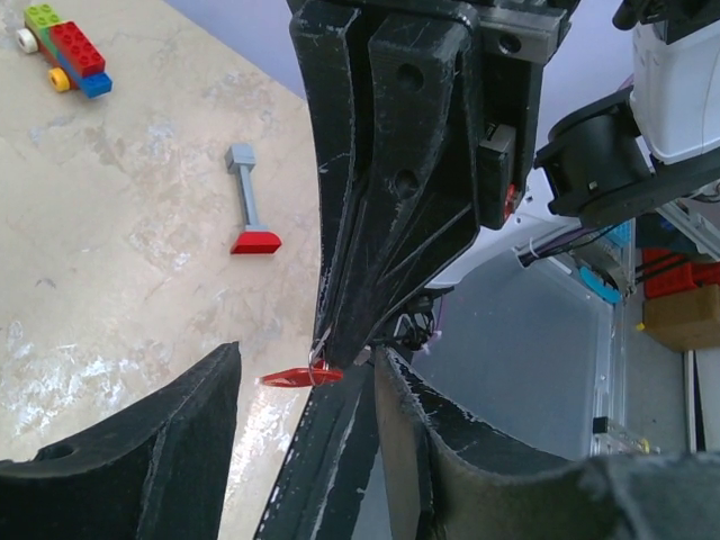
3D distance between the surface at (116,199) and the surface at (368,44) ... 55.8 cm
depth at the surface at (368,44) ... 12.5 cm
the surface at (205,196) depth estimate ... 65.6 cm
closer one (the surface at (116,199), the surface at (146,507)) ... The surface at (146,507)
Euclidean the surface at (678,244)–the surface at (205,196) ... 156.7 cm
